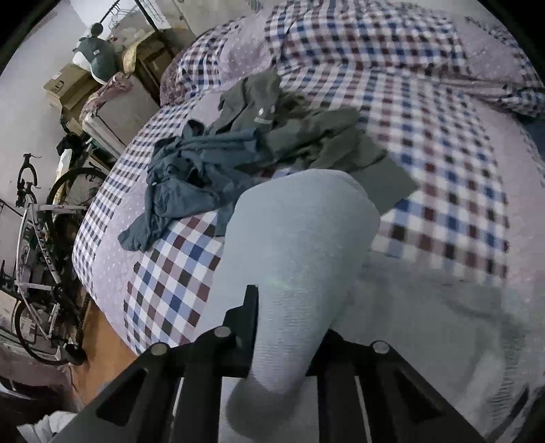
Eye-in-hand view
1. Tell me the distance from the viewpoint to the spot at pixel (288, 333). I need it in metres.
0.075 m
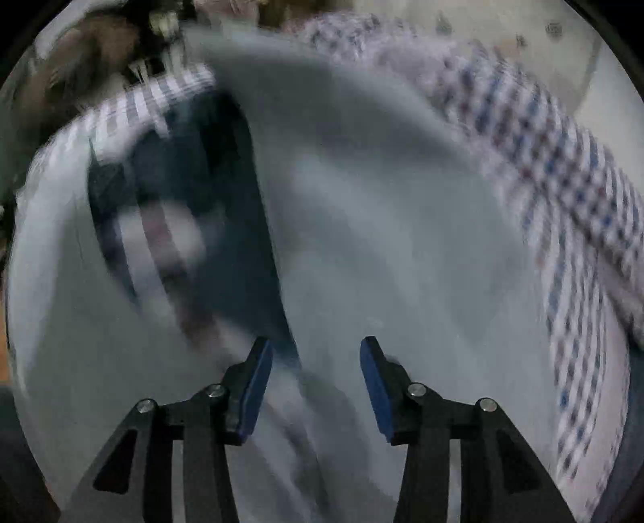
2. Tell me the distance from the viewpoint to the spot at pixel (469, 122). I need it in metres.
0.394 m
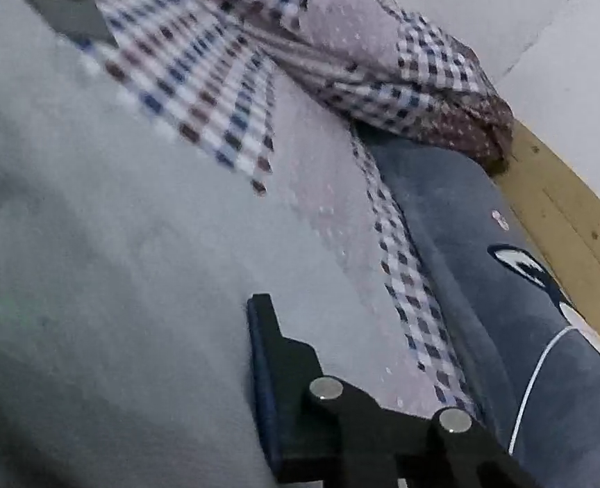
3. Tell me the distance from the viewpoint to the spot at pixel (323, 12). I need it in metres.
0.781 m
